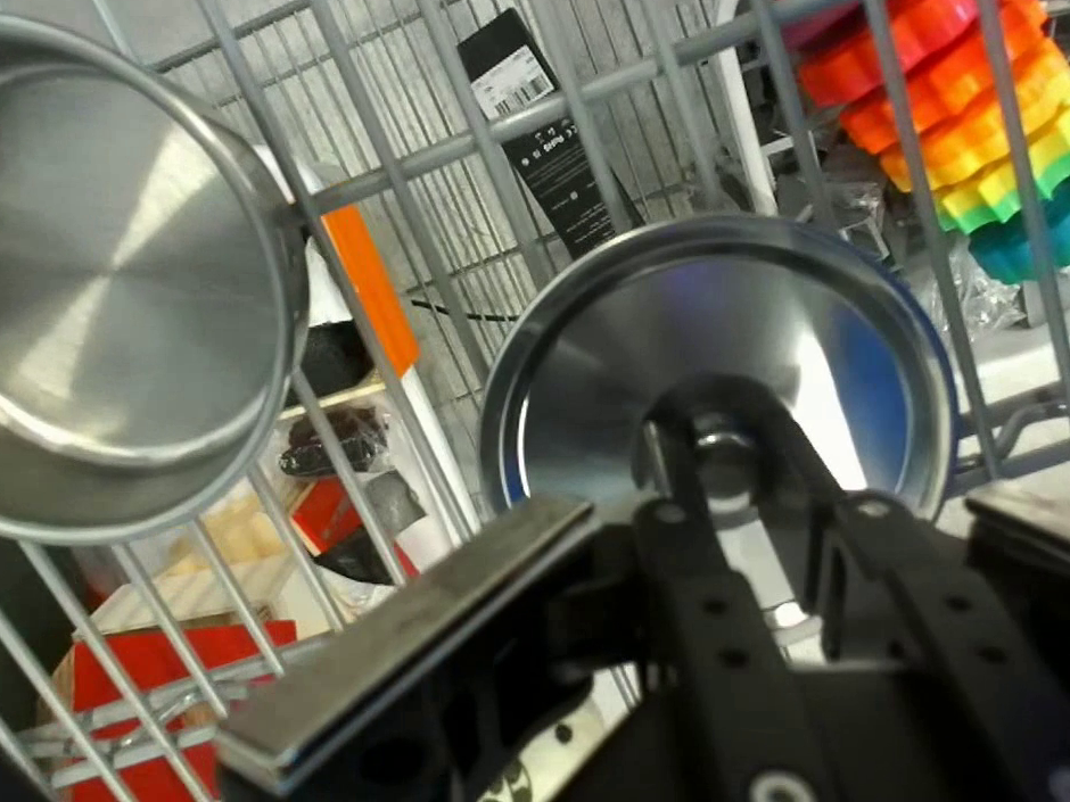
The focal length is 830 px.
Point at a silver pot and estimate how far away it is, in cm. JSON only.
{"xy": [73, 278], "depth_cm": 17.6}
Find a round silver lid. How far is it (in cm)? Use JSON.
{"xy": [595, 360], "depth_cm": 18.6}
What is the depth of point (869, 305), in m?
0.181
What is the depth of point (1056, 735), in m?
0.077
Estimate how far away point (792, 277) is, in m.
0.180
